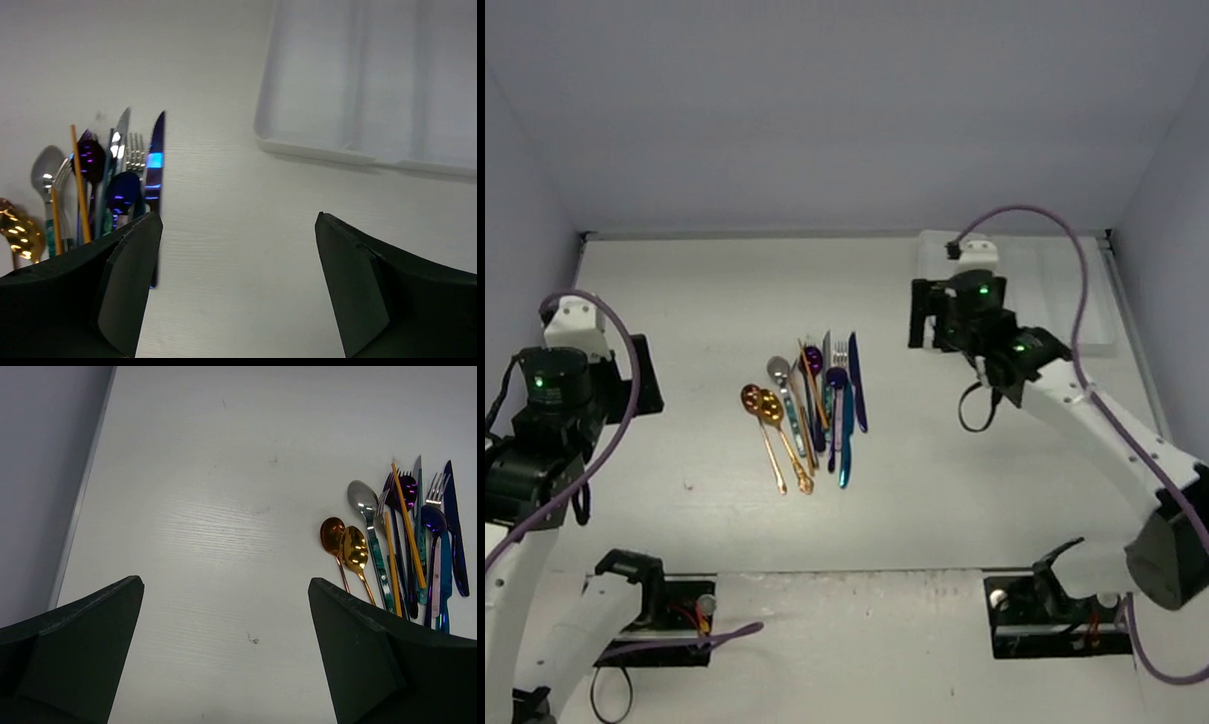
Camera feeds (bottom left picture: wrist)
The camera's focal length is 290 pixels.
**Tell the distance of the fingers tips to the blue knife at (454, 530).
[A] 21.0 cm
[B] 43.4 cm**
[B]

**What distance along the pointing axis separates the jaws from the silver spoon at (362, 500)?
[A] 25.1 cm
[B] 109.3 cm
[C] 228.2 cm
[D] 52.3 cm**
[A]

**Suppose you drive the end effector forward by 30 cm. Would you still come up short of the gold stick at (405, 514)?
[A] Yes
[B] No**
[B]

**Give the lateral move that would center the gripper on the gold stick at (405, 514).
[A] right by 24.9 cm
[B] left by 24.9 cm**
[A]

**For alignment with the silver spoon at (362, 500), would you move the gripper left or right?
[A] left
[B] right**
[B]

